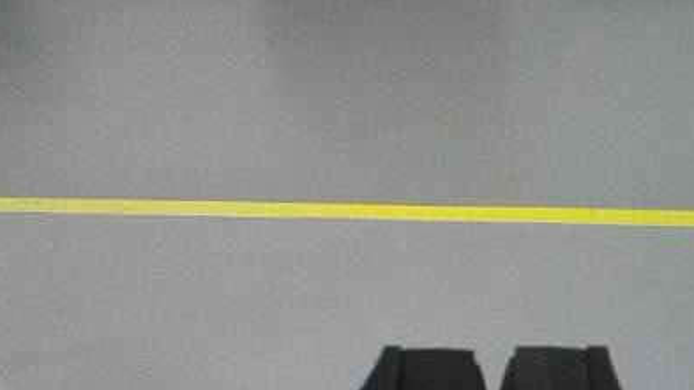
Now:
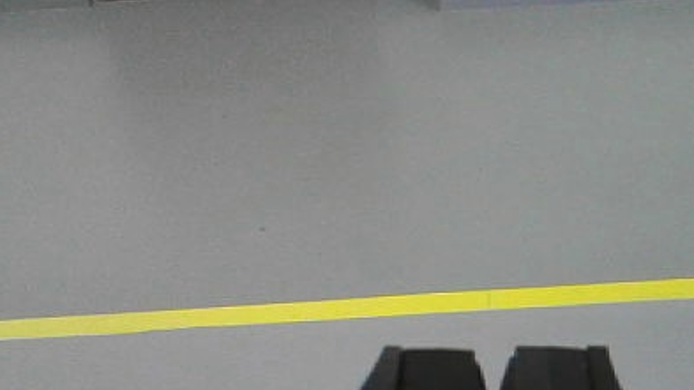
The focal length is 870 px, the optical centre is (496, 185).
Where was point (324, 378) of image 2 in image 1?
[443, 264]
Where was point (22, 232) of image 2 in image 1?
[194, 136]
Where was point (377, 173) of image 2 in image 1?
[496, 109]
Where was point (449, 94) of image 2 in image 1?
[566, 47]
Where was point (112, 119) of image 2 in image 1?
[268, 52]
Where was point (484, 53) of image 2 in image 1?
[601, 14]
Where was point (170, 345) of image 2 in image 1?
[316, 229]
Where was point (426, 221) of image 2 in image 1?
[538, 150]
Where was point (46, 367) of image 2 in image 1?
[215, 238]
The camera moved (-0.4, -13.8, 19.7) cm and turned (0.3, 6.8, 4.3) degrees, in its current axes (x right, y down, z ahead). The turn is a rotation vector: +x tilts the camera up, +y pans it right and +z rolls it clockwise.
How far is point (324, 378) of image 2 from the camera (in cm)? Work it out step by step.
In image 1: (443, 264)
Lens distortion: small
With the camera's turn undone = (443, 264) rotated by (-0.3, -6.8, -4.3) degrees = (345, 277)
Parallax in y = 277 - 378 = -101 px
Pixels from centre = 277 - 185 = 92 px
Depth = (focal length * move down - pixels from centre * move ahead) / parallax = (870 * (-13.8) - 92 * 19.7) / (-101) = (-12006 - 1812.4) / (-101) = -13818.4 / (-101) = 136.8 cm
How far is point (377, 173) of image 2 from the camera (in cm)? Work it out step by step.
In image 1: (496, 109)
Lens distortion: small
With the camera's turn undone = (496, 109) rotated by (-0.3, -6.8, -4.3) degrees = (387, 117)
Parallax in y = 117 - 173 = -56 px
Pixels from centre = 117 - 185 = -68 px
Depth = (focal length * move down - pixels from centre * move ahead) / parallax = (870 * (-13.8) - (-68) * 19.7) / (-56) = (-12006 - (-1339.6)) / (-56) = -10666.4 / (-56) = 190.5 cm
